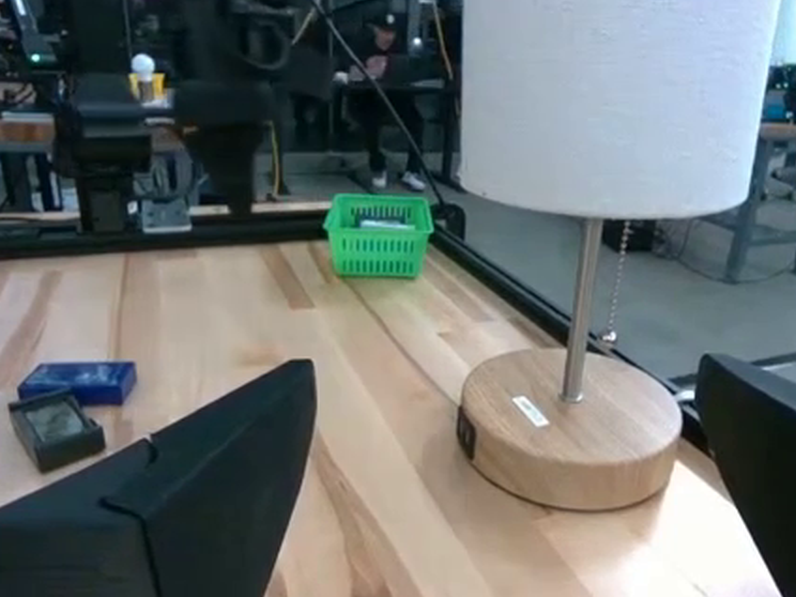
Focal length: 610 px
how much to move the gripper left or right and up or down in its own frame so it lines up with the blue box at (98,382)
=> Left by 0.250 metres / down by 0.141 metres.
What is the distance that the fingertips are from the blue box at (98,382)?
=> About 0.385 metres.
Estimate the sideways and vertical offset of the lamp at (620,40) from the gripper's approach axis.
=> Right by 0.054 metres / up by 0.064 metres.
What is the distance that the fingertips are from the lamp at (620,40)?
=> About 0.194 metres.
